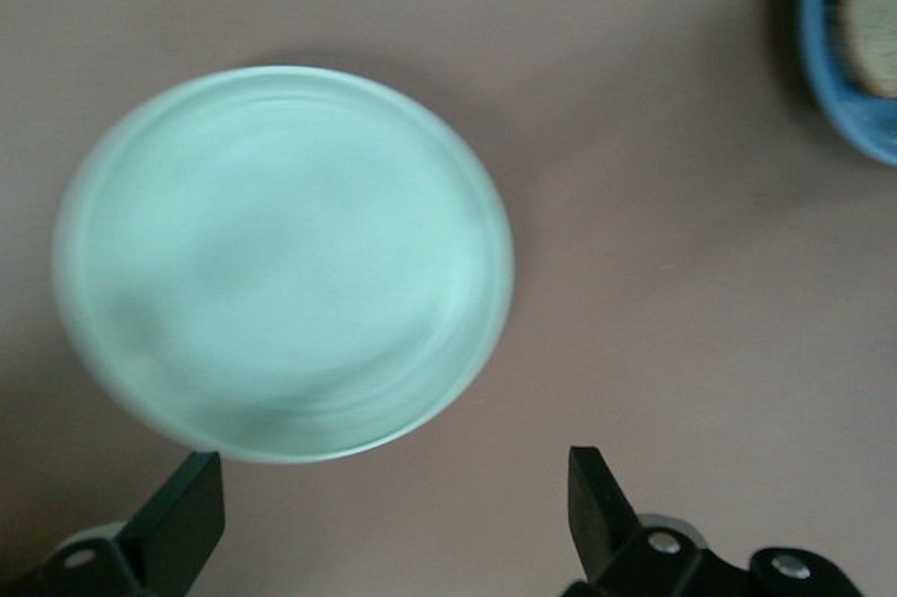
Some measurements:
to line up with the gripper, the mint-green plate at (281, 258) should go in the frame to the right.
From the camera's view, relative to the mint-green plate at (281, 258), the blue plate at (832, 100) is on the right.
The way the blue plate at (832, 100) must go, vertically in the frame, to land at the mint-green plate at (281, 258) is down.
